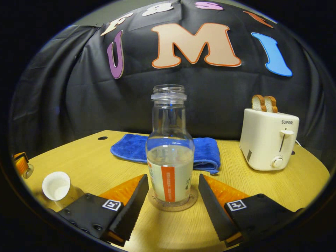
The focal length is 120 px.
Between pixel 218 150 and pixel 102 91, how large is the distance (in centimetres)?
70.8

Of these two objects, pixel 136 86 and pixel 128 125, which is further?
pixel 128 125

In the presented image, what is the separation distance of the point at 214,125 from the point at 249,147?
202mm

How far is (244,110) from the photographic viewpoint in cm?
35.1

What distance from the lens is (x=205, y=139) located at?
0.366 m

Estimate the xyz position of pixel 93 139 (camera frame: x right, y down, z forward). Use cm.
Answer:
(-41.7, 8.0, 51.4)

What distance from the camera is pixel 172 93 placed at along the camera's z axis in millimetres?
104

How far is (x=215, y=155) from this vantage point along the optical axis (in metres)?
0.250

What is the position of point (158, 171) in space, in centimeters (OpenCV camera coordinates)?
(-1.1, 5.5, 11.2)

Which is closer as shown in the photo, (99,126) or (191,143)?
(191,143)

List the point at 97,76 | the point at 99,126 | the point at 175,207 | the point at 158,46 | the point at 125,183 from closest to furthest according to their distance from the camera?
the point at 125,183
the point at 175,207
the point at 158,46
the point at 97,76
the point at 99,126

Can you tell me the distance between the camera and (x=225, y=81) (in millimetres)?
345

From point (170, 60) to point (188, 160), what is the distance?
0.448 meters

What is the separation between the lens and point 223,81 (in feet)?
1.139

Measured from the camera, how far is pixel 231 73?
1.057 ft

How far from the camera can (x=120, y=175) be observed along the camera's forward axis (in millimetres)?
232

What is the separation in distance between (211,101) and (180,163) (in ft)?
1.163
